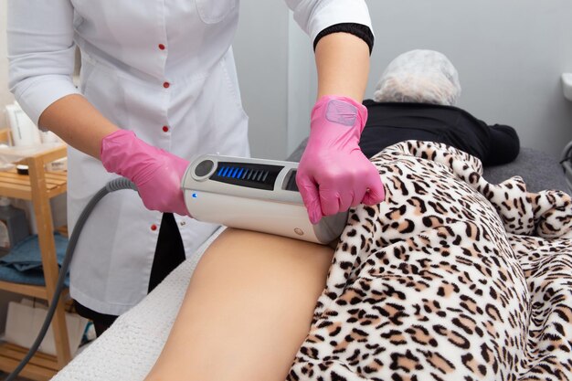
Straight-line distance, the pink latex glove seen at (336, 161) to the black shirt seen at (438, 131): 81 centimetres.
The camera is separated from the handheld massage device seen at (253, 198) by 118 centimetres.
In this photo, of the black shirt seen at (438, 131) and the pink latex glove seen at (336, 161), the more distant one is the black shirt.
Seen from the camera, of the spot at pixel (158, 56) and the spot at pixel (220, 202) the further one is the spot at pixel (158, 56).
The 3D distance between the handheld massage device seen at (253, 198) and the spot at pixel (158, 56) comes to 41 centimetres.
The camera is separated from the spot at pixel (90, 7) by 137 centimetres.
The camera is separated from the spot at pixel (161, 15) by 140 centimetres.
